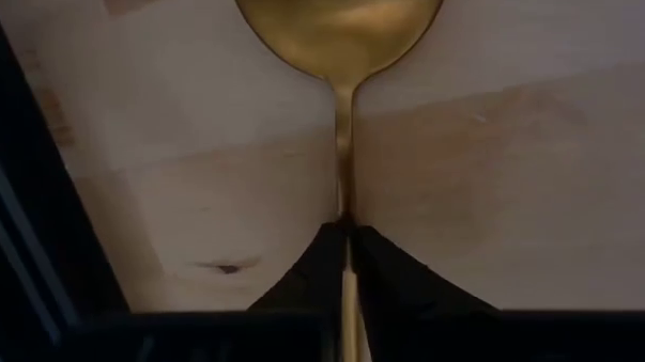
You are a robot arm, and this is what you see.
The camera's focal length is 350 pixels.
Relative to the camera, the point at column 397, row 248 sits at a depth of 9 cm.
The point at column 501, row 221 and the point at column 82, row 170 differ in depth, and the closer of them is the point at column 501, row 221.
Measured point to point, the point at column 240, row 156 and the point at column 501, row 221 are 9 cm apart.
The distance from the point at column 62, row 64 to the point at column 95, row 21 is 2 cm.
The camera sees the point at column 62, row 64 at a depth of 13 cm.
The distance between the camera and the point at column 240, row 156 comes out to 12 cm.
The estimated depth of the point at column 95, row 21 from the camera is 12 cm.
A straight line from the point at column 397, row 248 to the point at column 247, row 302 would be 8 cm long.
